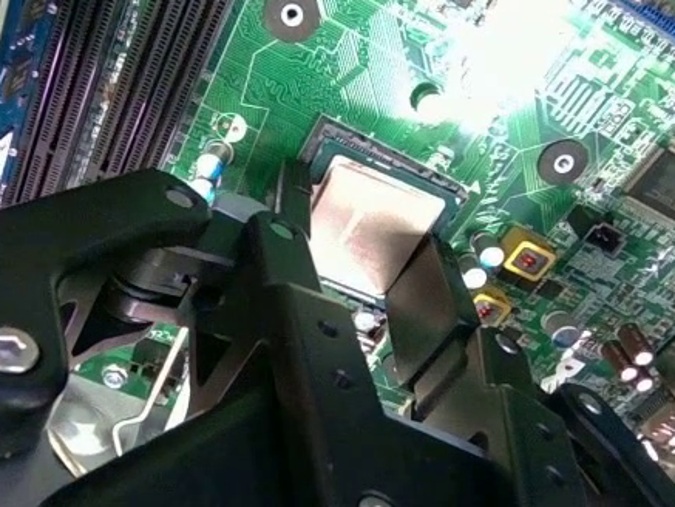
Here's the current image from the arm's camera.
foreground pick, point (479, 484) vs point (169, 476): point (169, 476)
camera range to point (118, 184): 10.4 cm
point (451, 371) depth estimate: 12.4 cm
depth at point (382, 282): 16.1 cm
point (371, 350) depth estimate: 17.9 cm
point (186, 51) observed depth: 13.3 cm
